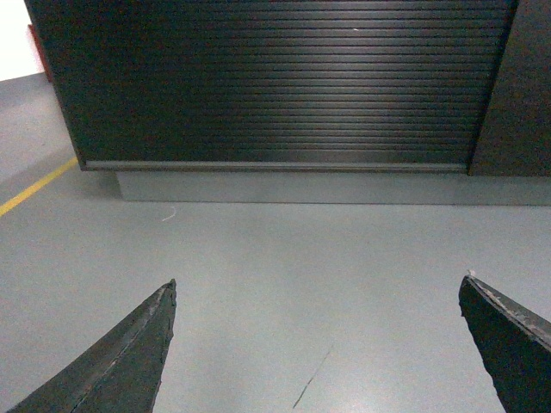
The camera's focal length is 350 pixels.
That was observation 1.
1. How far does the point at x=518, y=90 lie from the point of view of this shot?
Around 100.2 centimeters.
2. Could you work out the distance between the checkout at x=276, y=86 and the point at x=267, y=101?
Around 5.1 centimeters.
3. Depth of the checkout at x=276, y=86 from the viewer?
Around 104.2 centimeters.
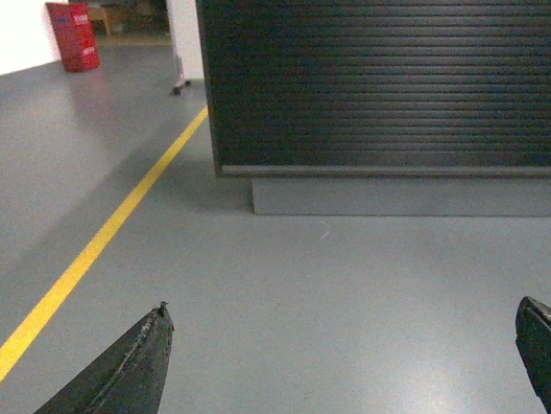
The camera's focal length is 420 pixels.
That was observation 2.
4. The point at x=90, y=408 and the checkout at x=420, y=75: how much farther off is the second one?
Around 97.8 centimeters.
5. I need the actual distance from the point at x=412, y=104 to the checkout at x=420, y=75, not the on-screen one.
Around 7.1 centimeters.
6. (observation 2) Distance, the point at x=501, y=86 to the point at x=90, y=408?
Around 118.7 centimeters.
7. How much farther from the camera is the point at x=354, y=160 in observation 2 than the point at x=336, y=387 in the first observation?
48.1 centimeters.
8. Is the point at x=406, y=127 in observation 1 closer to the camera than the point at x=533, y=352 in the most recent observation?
No.
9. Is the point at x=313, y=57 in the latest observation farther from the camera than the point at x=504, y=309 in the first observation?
Yes.
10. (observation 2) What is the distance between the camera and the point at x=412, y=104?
Around 107.9 centimeters.
